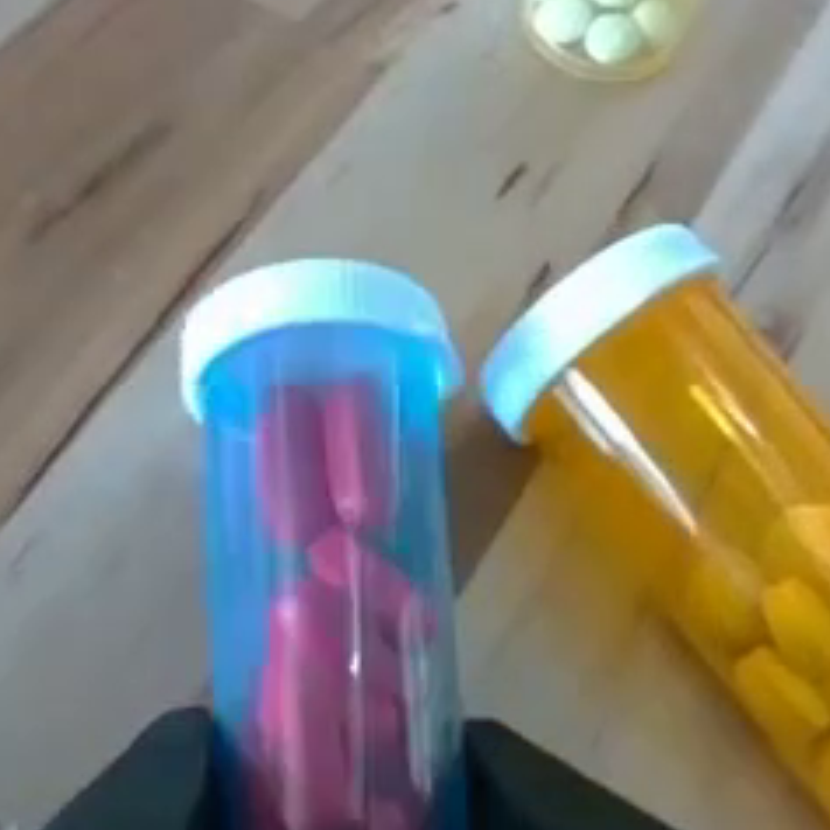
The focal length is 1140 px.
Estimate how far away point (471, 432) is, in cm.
12.8
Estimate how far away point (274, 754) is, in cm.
9.1
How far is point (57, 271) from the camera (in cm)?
13.4
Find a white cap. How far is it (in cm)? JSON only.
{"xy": [656, 257], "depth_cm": 10.7}
